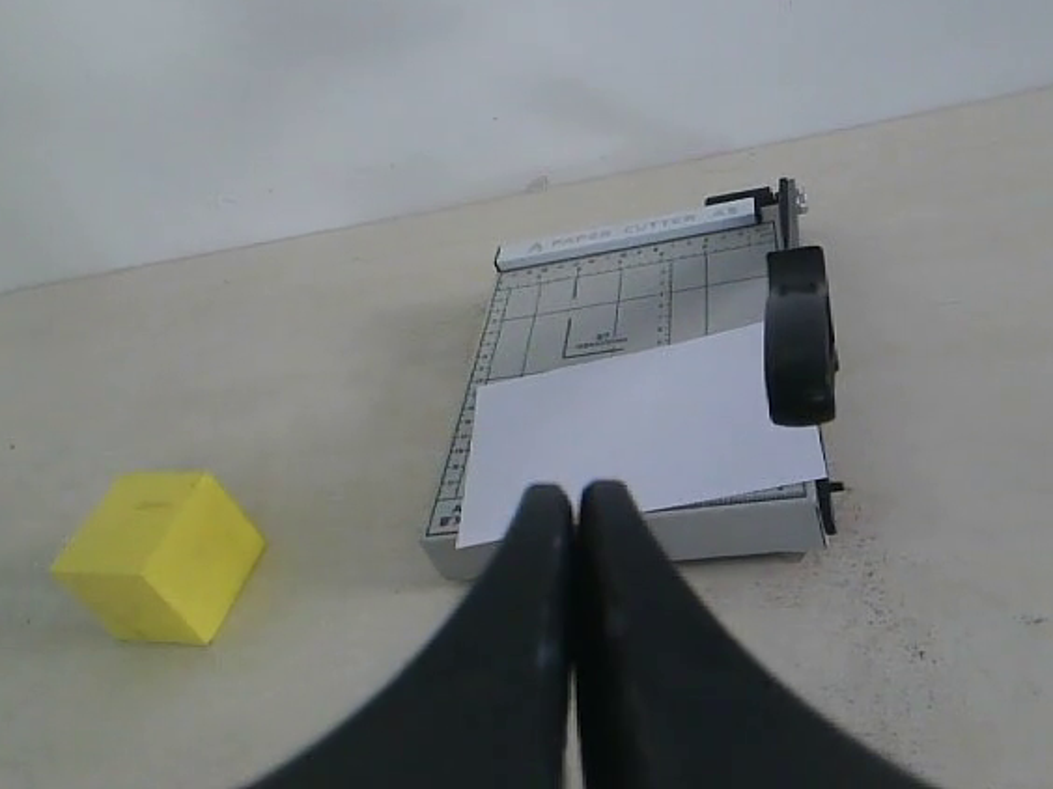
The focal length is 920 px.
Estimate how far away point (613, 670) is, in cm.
7.7
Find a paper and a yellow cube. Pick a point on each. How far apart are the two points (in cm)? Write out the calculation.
Paper: at (671, 424), depth ~ 42.7 cm
Yellow cube: at (161, 560), depth ~ 43.4 cm
Difference in the image plane ~ 24.7 cm
Depth difference = 43.4 - 42.7 = 0.7 cm
Distance = sqrt(difference in the image plane**2 + depth difference**2) = sqrt(24.7**2 + 0.7**2) = 24.7 cm
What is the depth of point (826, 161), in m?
0.630
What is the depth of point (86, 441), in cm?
63.7
